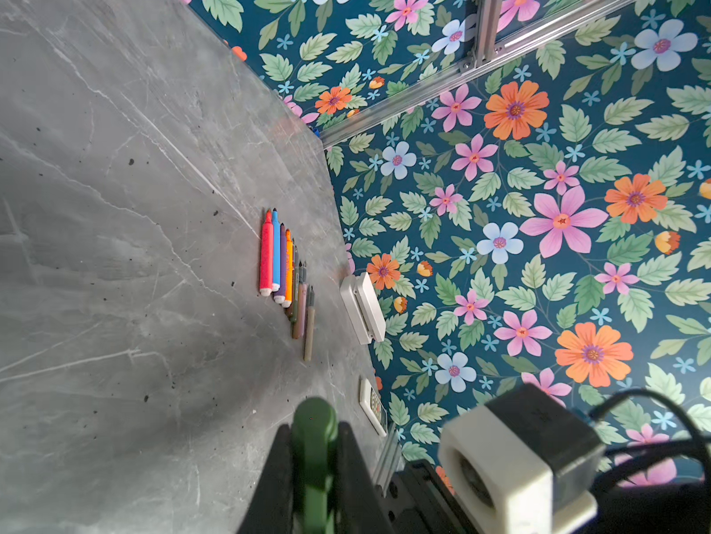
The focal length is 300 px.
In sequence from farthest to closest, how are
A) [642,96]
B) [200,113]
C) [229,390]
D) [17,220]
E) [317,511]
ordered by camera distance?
[642,96], [200,113], [229,390], [17,220], [317,511]

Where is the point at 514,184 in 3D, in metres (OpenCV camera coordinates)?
(0.344, -0.169, 0.711)

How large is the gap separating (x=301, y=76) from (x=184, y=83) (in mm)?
324

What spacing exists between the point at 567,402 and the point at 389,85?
29.72 inches

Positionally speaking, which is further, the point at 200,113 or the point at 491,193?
the point at 491,193

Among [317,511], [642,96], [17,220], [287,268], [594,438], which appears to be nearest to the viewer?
[317,511]

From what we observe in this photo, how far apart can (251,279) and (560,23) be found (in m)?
0.783

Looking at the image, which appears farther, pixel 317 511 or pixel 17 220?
pixel 17 220

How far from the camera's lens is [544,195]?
2.282ft

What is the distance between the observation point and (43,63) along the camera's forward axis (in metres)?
0.186

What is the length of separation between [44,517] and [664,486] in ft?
1.047

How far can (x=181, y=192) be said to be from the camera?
0.279m

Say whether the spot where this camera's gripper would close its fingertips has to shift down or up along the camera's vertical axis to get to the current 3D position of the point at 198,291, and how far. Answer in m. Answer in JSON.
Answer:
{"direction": "up", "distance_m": 0.030}

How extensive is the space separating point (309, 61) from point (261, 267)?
0.413 metres

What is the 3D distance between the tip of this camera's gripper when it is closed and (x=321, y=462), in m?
0.021

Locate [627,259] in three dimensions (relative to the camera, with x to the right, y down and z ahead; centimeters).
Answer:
(52.1, -1.3, 65.5)

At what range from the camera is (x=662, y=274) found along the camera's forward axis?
0.640 m

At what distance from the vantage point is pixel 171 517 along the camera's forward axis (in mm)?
200

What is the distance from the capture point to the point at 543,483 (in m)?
0.104

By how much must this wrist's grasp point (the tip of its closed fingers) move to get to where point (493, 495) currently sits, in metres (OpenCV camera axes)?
(0.058, 0.018, 0.011)

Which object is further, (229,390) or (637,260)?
(637,260)

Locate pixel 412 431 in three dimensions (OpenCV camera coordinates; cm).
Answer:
(13.8, 39.0, 77.3)

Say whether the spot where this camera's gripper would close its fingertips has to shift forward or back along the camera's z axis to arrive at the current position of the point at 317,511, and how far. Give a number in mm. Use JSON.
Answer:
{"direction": "back", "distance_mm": 32}

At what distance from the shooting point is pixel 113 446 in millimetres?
174

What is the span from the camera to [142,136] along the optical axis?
0.251m

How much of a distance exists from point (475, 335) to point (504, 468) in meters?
0.674

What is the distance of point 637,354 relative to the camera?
650mm
